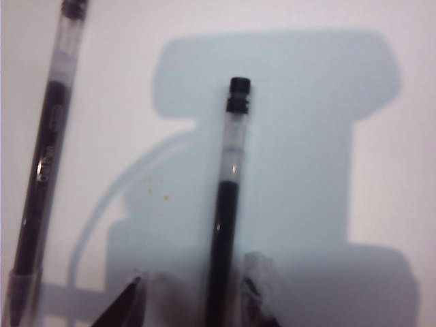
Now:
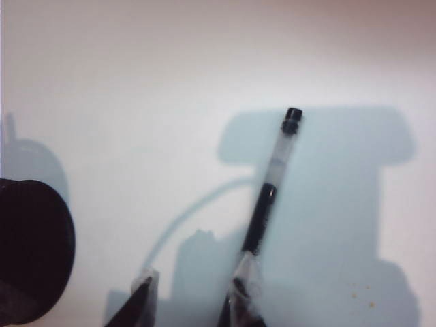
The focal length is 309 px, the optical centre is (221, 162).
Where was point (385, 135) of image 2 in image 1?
[174, 13]
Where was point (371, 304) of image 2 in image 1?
[169, 200]
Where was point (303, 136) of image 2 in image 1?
[93, 25]
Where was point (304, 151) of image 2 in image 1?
[95, 43]
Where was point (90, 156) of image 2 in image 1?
out of view
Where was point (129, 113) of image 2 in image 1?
out of view
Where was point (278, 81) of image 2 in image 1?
out of view
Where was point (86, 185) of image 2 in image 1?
out of view
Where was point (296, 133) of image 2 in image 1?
[84, 21]
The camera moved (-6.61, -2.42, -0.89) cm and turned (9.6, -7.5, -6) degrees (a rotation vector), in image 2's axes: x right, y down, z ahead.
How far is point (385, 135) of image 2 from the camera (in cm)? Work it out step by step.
Match in image 1: (174, 13)
Lens distortion: small
Without the rotation = (174, 13) rotated by (-9.6, 7.5, 6) degrees = (229, 72)
Shift in x = 229 - 385 = -156 px
Pixels from centre = 229 - 221 = 8 px
Depth = (focal length * move right - pixels from centre * move ahead) / shift = (309 * (-6.61) - 8 * (-0.89)) / (-156) = (-2042.49 - (-7.12)) / (-156) = -2035.37 / (-156) = 13.0 cm
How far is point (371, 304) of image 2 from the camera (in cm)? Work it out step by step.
Match in image 1: (169, 200)
Lens distortion: small
Without the rotation = (169, 200) rotated by (-9.6, 7.5, 6) degrees = (202, 249)
Shift in x = 202 - 371 = -169 px
Pixels from centre = 202 - 221 = -19 px
Depth = (focal length * move right - pixels from centre * move ahead) / shift = (309 * (-6.61) - (-19) * (-0.89)) / (-169) = (-2042.49 - 16.91) / (-169) = -2059.4 / (-169) = 12.2 cm
